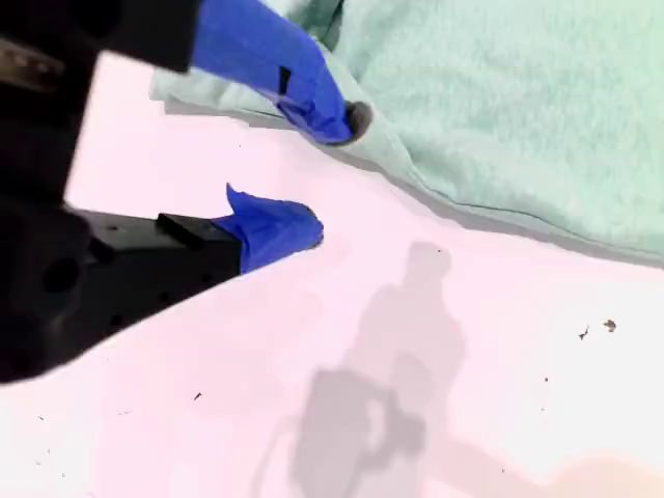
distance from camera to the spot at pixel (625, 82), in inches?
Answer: The spot at pixel (625, 82) sits about 4.8 inches away.
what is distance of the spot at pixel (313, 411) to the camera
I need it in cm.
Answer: 17.1 centimeters from the camera.
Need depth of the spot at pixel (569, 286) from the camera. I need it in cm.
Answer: Around 13.0 centimeters.
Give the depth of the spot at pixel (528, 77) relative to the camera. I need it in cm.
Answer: It's about 13.0 centimeters away.
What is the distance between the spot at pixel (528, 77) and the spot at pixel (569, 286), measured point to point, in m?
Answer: Somewhere around 0.069 meters.
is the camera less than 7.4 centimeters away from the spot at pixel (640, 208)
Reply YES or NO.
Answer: NO
